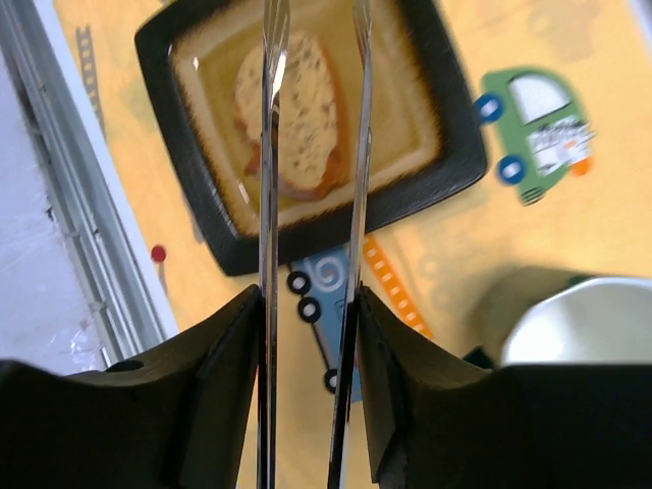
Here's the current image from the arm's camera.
Prompt: The surface at (507, 435) — depth?
A) 34 mm
B) 90 mm
C) 55 mm
Response: A

Prompt: Can you estimate how far the surface at (202, 342) is from the surface at (161, 139)?
A) 147 mm
B) 466 mm
C) 261 mm
D) 82 mm
Response: C

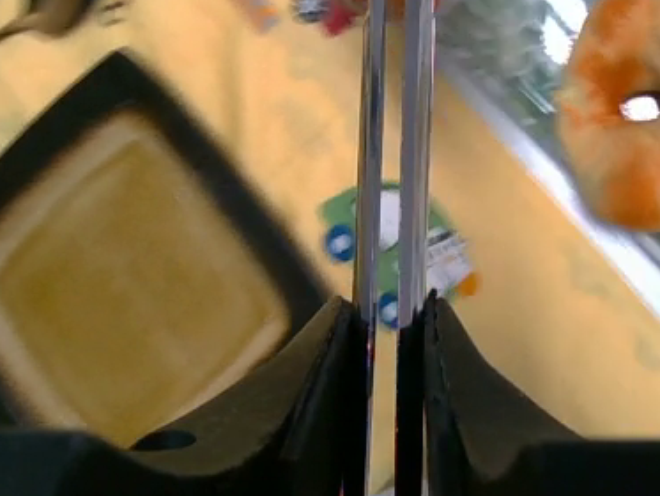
Prompt: The surface at (280, 13) — depth?
A) 177 mm
B) 360 mm
C) 87 mm
Response: B

Prompt: Can you estimate how far the surface at (301, 395) is from the surface at (328, 369)?
A) 11 mm
B) 53 mm
C) 117 mm
D) 24 mm
Response: A

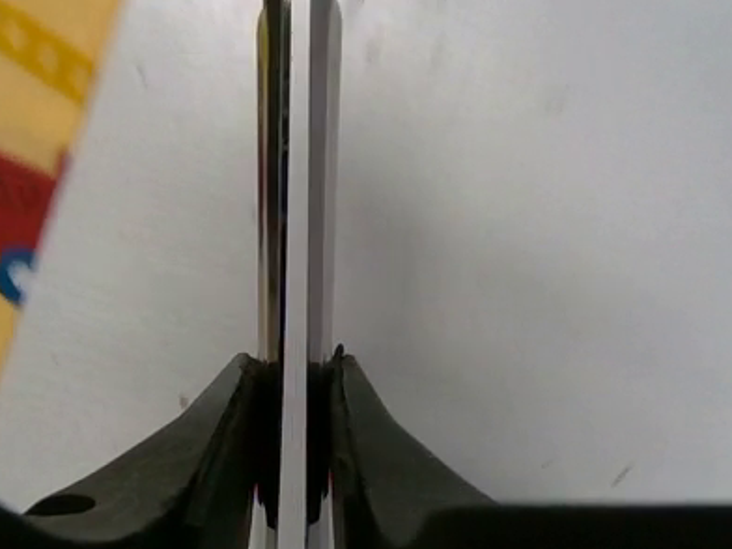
Prompt: The surface at (174, 286) — depth?
A) 106 mm
B) 218 mm
Response: B

Prompt: Can you estimate how far the surface at (680, 126) is from the surface at (421, 305)?
A) 195 mm
B) 90 mm
Response: B

